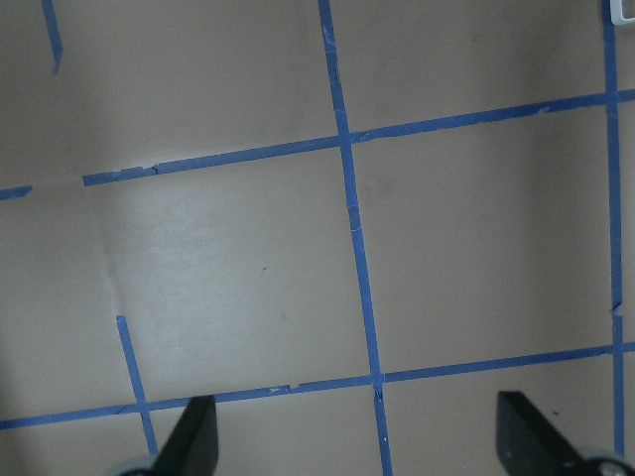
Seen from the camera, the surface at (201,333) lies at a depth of 46.4 cm.
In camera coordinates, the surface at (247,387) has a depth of 47.5 cm.
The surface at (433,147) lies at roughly 42.1 cm from the camera.
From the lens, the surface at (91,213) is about 44.1 cm away.
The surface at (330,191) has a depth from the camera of 43.2 cm.
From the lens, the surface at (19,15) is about 40.6 cm away.
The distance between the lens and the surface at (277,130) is 42.1 cm.
